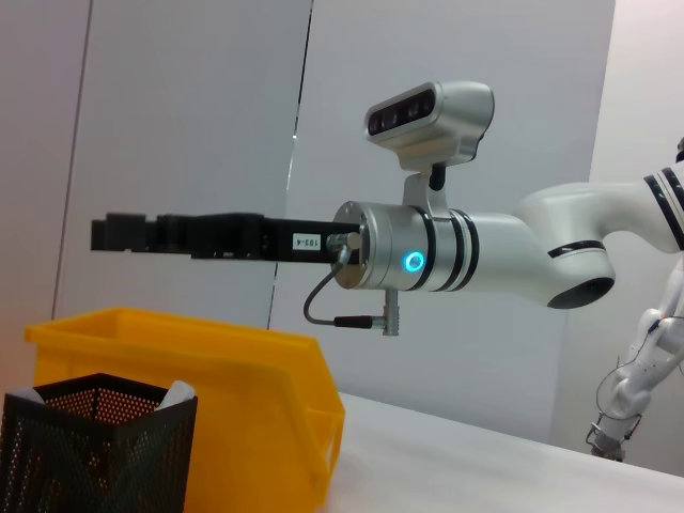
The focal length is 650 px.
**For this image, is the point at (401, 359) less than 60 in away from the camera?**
Yes.

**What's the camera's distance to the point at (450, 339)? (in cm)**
About 87.3 cm.

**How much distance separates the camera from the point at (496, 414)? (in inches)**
About 33.6 in.

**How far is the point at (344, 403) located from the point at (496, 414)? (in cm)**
About 19.9 cm.

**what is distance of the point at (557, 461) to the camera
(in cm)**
About 72.8 cm.

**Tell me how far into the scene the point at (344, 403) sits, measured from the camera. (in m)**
About 0.841 m.

